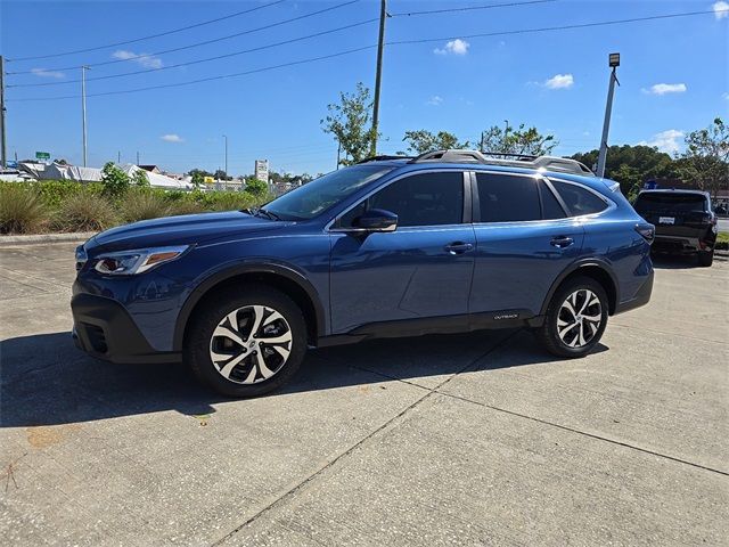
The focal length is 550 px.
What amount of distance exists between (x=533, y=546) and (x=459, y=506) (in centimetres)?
39

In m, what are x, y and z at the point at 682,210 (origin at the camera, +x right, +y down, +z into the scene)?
(6.83, -1.36, 11.89)

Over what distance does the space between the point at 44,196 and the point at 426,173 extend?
11584 mm

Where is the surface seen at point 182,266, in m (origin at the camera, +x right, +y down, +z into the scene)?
(-1.14, -0.05, 3.48)

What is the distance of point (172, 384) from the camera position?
156 inches

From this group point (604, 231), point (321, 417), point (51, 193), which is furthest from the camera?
point (51, 193)

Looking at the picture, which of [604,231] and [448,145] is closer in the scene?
[604,231]

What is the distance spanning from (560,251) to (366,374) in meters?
1.95

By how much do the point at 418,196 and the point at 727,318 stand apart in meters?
5.03

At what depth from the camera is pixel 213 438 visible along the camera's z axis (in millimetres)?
3221

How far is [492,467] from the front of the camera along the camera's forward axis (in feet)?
9.96

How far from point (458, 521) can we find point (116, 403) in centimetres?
231

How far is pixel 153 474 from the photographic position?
282 cm

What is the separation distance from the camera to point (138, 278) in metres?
3.42

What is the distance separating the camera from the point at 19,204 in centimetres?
1084

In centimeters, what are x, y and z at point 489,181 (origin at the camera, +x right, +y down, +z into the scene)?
(104, -76, 462)

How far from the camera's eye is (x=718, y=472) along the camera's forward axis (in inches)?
123

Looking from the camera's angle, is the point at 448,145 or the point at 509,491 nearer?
the point at 509,491

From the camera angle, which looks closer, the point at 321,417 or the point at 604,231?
the point at 321,417

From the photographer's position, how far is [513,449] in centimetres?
325

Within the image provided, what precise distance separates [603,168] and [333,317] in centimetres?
1483

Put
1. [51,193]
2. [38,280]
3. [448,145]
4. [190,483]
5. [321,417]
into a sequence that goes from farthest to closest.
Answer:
[448,145], [51,193], [38,280], [321,417], [190,483]

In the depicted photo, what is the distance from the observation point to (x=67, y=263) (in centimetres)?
859
